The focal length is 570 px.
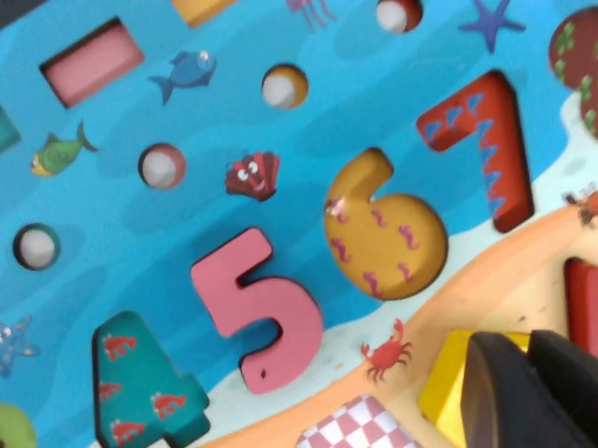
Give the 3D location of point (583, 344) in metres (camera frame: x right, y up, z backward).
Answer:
(0.078, -0.032, -0.158)

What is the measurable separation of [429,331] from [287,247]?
1.80 inches

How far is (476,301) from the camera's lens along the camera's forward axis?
15.8cm

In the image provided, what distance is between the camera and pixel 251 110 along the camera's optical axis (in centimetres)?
15.8

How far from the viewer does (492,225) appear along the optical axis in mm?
159

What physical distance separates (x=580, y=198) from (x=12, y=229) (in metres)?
0.157

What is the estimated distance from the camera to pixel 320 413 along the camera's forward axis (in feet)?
0.510

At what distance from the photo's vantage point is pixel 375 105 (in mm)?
159

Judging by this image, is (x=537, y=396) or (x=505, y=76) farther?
(x=505, y=76)

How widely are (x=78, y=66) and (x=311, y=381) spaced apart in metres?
0.107

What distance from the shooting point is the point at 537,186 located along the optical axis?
6.31 inches

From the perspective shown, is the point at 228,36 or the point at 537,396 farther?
the point at 228,36

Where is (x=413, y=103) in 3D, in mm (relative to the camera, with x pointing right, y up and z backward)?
(31, 35, -159)

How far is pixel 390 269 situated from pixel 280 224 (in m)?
0.033

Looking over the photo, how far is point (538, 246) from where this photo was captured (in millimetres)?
160

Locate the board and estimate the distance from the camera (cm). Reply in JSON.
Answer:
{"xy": [187, 140], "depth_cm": 15.7}

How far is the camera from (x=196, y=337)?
15.6cm
